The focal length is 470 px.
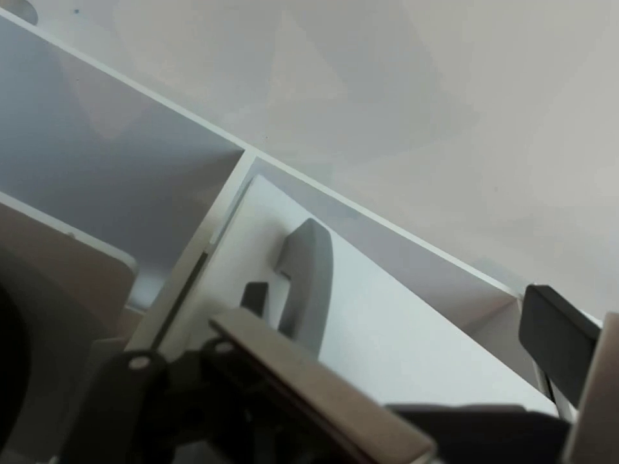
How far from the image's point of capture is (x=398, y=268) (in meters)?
0.391

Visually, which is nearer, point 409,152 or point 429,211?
point 409,152

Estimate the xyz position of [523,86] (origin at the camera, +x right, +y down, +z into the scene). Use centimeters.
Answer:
(16.0, -11.0, 35.6)

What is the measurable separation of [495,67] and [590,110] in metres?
0.081

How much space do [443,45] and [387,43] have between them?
0.040 meters

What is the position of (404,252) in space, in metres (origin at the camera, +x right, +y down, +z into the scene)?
(0.076, 0.016, 0.381)

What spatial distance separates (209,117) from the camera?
413 mm

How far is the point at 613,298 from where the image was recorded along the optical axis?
1.508 ft

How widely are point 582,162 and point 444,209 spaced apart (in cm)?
11.4

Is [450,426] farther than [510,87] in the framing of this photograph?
No

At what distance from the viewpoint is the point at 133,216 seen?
1.311ft

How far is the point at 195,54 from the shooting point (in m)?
0.383

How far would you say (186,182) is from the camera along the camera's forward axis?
37.0 cm

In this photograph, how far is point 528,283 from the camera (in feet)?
1.519

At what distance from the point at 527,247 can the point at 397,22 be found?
9.32 inches

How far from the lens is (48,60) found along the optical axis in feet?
1.079

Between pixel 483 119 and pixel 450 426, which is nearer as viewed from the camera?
pixel 450 426

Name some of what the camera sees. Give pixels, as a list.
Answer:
- grey handle (313, 278)
